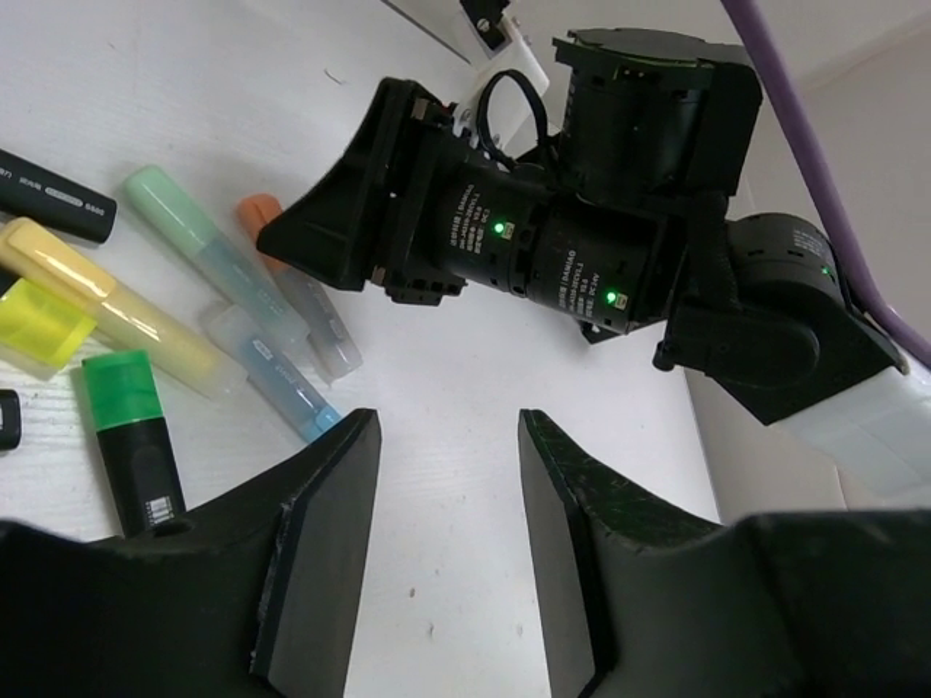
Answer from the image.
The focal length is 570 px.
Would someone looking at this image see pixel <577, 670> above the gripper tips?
No
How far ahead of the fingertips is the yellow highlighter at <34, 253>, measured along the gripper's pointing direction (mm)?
97 mm
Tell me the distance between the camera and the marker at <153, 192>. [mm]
278 mm
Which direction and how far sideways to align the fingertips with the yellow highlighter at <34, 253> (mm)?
Left 172 mm
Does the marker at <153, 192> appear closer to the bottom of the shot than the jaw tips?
No
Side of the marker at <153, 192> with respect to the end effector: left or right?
Left
